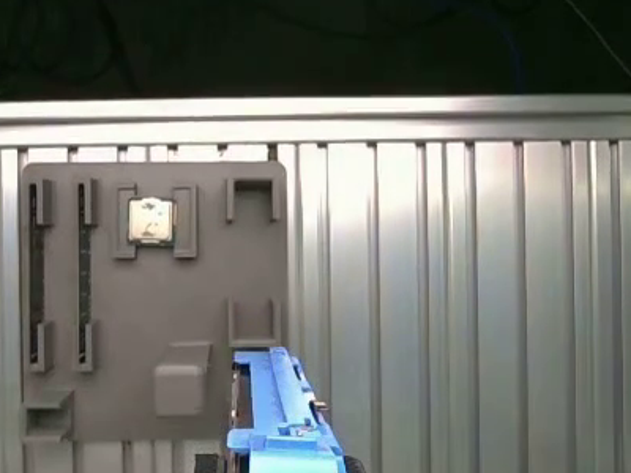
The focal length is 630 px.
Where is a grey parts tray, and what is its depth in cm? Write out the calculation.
Position in the image: (155, 264)
Opposite edges: (153, 164), (156, 437)
Span in the image = √((156 - 153)² + (437 - 164)²) = 273 px
Actual span ≈ 21.5 cm
Depth = focal length · actual span / span in the image = 630 · 21.5 / 273 = 49.6 cm
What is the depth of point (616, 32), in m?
1.358
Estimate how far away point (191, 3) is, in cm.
133.9
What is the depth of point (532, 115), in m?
0.503
